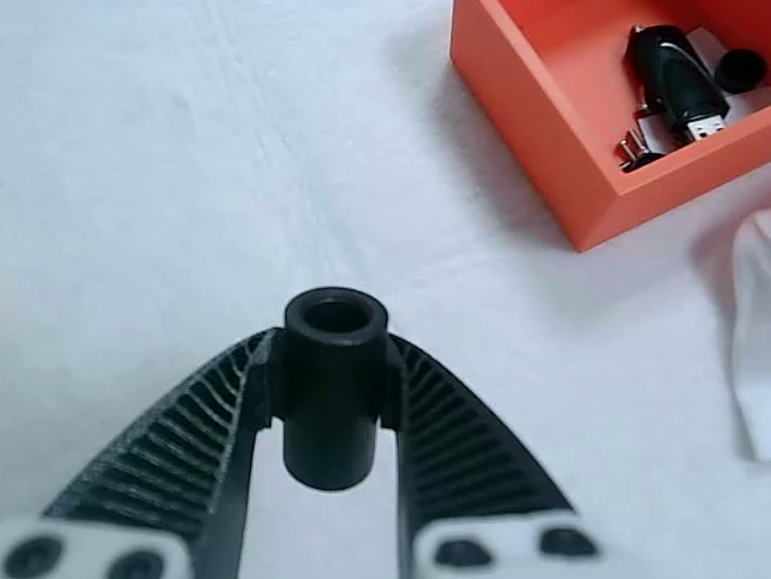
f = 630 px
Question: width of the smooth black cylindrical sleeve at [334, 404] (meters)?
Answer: approx. 0.020 meters

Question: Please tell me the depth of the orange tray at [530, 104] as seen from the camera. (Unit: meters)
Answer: approx. 0.219 meters

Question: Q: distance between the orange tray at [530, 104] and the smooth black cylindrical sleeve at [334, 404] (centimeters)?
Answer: approx. 14.1 centimeters

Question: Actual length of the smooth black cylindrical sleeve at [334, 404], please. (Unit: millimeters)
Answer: approx. 43 millimeters

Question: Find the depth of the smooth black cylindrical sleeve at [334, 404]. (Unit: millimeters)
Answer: approx. 123 millimeters

